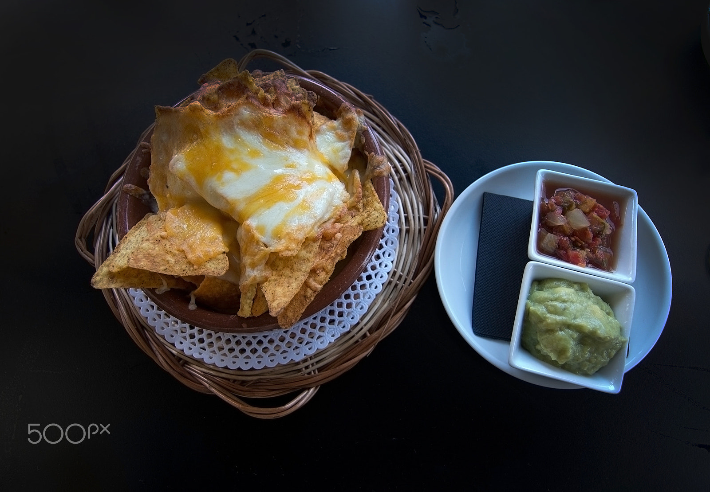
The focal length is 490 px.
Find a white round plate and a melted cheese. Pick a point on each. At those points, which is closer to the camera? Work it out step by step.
White round plate: at (466, 252), depth ~ 40.8 cm
Melted cheese: at (250, 176), depth ~ 29.3 cm
Compare the depths: 29.3 < 40.8
Answer: melted cheese
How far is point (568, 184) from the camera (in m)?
0.387
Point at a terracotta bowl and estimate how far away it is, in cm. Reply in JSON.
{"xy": [266, 320], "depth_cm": 31.0}
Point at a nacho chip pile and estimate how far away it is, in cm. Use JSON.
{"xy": [249, 198], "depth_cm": 29.0}
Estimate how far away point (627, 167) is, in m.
0.470
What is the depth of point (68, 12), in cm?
52.4
